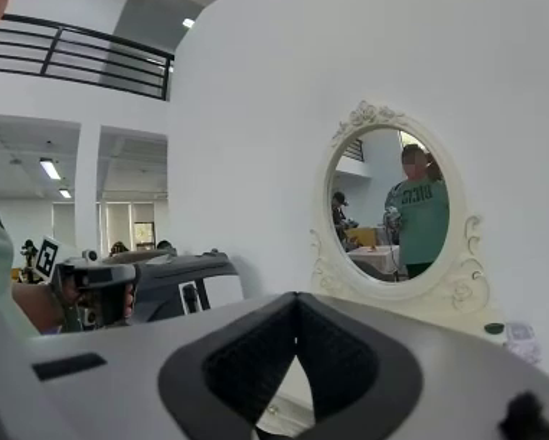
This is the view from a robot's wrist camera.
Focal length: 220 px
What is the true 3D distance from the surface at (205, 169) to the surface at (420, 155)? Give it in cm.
147.7
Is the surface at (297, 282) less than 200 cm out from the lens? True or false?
true
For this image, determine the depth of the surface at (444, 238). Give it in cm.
56.5
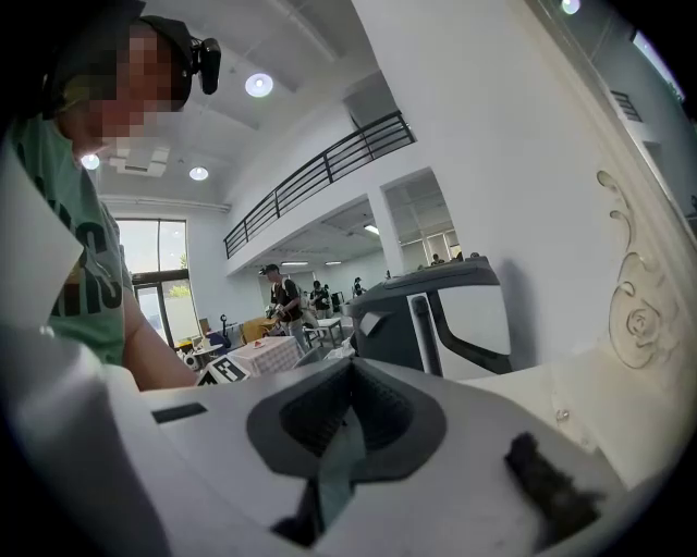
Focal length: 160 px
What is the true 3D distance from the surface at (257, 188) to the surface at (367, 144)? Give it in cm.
317.5
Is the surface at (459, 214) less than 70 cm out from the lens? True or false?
false
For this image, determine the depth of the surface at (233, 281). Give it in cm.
478.2
